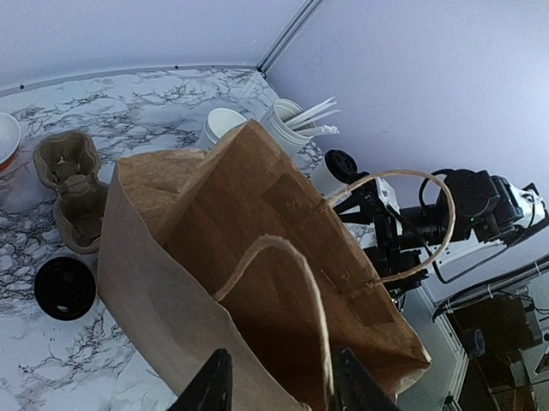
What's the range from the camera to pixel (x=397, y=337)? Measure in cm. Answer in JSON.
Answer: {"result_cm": 22.0}
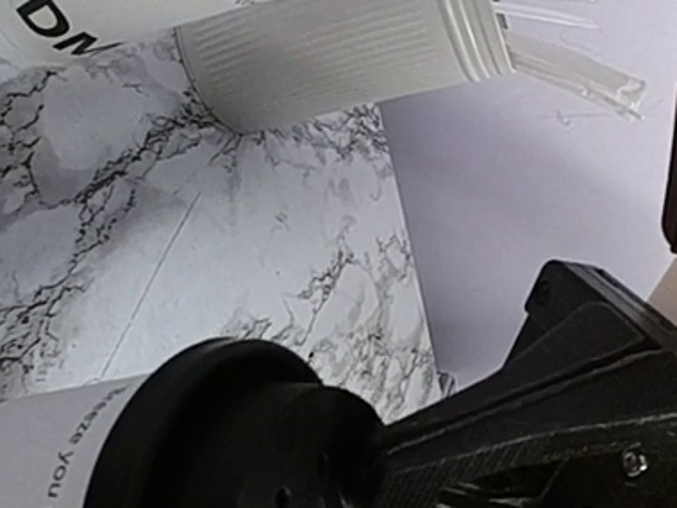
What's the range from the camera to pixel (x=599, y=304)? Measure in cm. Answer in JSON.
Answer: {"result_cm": 14.7}
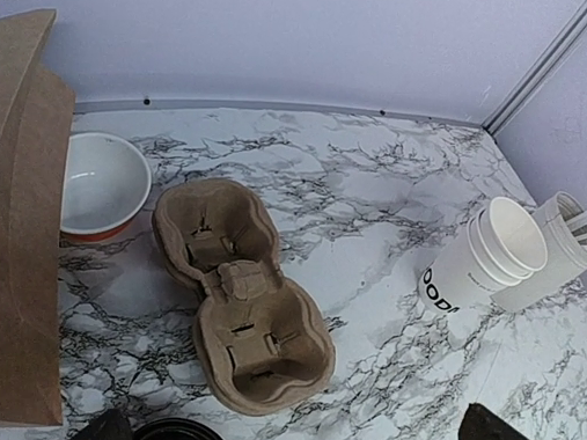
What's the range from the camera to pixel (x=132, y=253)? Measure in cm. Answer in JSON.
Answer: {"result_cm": 35.3}
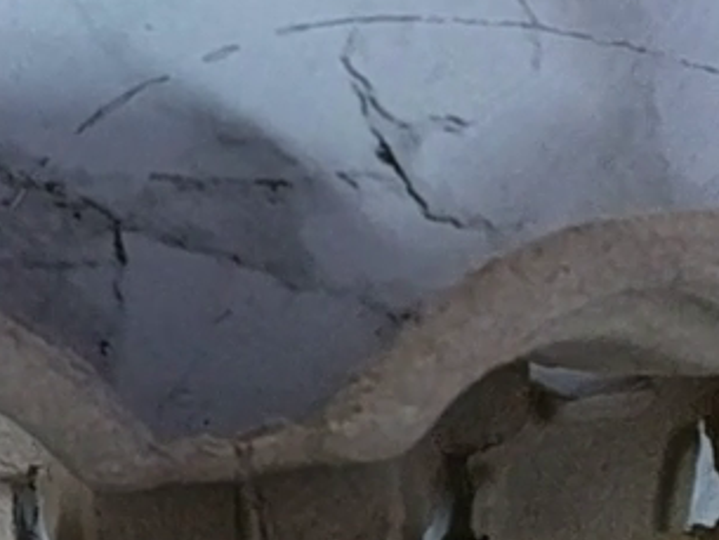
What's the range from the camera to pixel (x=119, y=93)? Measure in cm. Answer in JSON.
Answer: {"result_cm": 10.2}
